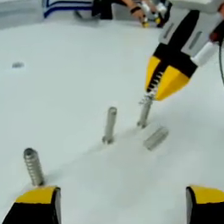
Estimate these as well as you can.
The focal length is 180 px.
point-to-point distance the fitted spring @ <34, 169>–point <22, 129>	0.111 metres.
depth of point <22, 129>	0.254 metres.
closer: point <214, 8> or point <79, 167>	Point <214, 8>.
